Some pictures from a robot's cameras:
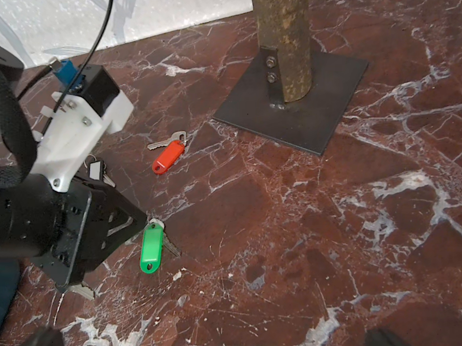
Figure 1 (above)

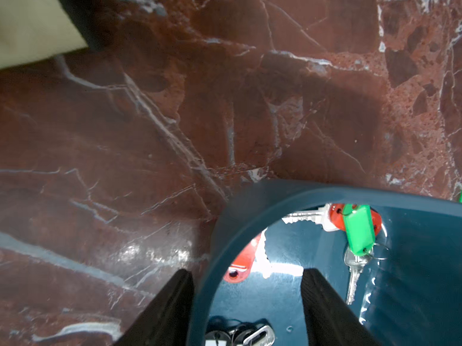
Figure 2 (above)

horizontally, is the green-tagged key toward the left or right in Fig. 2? right
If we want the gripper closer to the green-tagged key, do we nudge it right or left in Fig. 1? left
